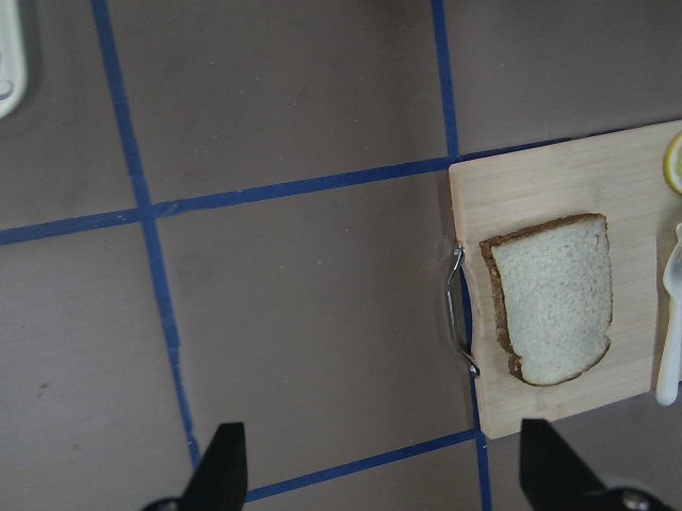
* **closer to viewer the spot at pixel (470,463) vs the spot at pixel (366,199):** spot at pixel (366,199)
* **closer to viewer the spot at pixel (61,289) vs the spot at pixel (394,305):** spot at pixel (61,289)
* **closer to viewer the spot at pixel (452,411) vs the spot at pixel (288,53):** spot at pixel (288,53)
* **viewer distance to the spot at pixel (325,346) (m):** 0.39
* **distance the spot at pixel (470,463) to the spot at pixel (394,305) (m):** 0.17
